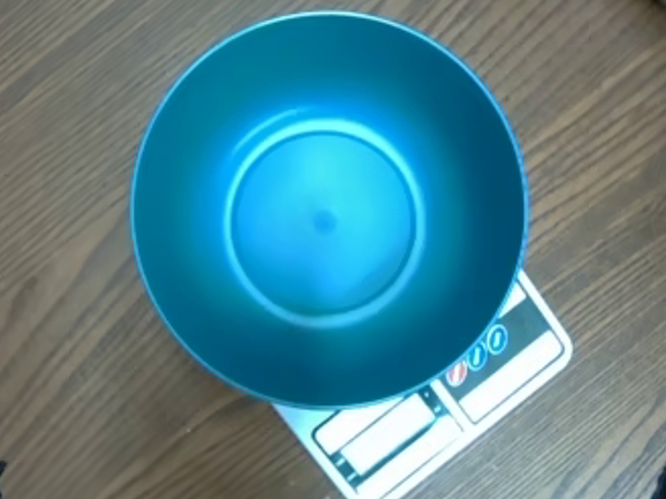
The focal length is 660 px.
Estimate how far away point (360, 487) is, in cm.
36.2
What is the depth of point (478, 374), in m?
0.36
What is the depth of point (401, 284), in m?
0.34
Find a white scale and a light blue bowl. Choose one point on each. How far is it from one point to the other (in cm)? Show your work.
White scale: at (380, 445), depth ~ 36.1 cm
Light blue bowl: at (331, 187), depth ~ 34.1 cm
Gap in the image plane ~ 14.1 cm
Depth gap = 36.1 - 34.1 = 2.0 cm
Distance = sqrt(gap in the image plane**2 + depth gap**2) = sqrt(14.1**2 + 2.0**2) = 14.2 cm
